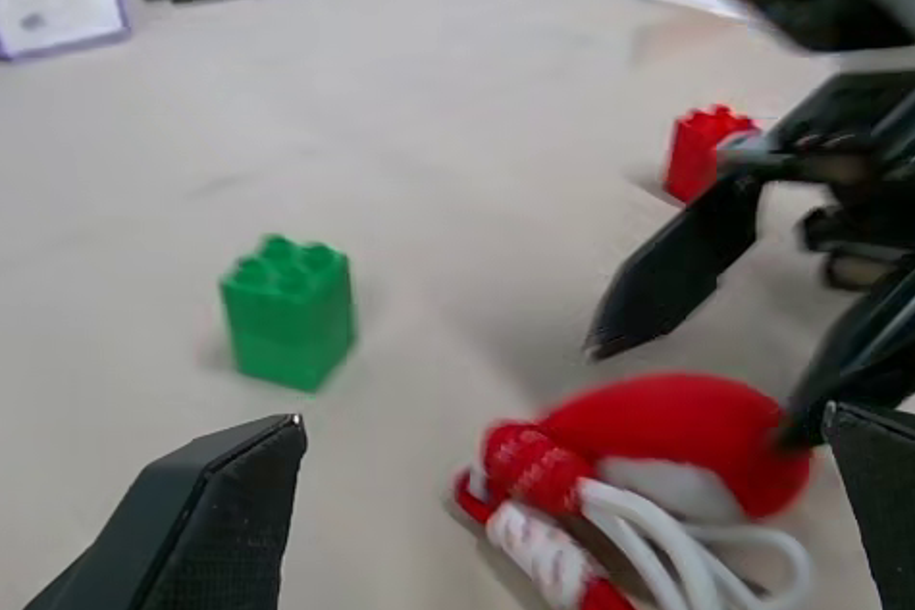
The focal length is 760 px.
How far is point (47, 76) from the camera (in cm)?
48.4
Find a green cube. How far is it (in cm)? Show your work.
Pixel: (289, 301)
Edges: (287, 239), (287, 383)
Size in the image = 383 − 239 = 144 px
Actual size ≈ 4.8 cm
Depth = focal length × actual size ÷ size in the image = 760 × 4.8 ÷ 144 = 25.3 cm
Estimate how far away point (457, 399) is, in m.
0.250
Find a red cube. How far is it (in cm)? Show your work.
Pixel: (700, 131)
Edges: (665, 187), (729, 110)
Size in the image = √((729 − 665)² + (187 − 110)²) = 100 px
Actual size ≈ 4.6 cm
Depth = focal length × actual size ÷ size in the image = 760 × 4.6 ÷ 100 = 35.0 cm
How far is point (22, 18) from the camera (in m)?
0.486
